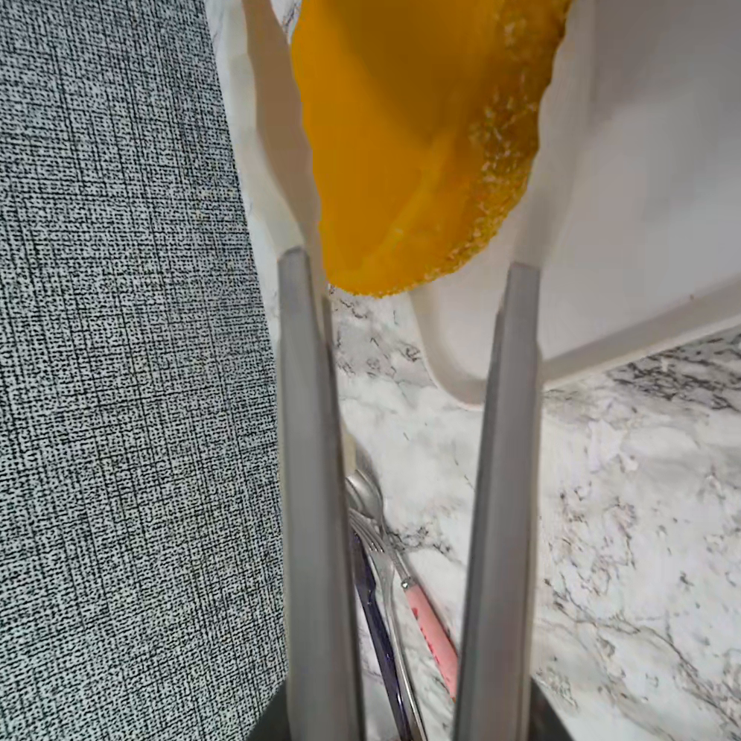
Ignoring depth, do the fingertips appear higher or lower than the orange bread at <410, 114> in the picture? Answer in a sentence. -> The fingertips are lower in the picture.
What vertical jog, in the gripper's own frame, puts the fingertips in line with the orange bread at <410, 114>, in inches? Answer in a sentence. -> The up/down offset of the orange bread at <410, 114> from the tool axis, in the gripper's frame, is 3.7 inches up.
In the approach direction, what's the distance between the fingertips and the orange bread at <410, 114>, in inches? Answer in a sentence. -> Measured along the approach axis, the fingertips are short of the orange bread at <410, 114> by 3.7 inches.
